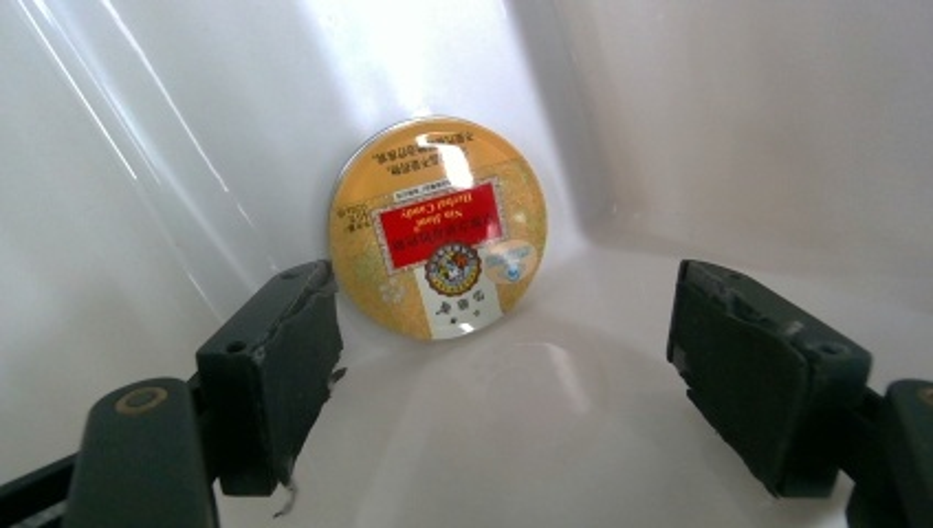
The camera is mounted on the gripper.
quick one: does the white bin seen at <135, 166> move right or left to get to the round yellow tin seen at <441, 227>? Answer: Right
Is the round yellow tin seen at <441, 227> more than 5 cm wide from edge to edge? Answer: Yes
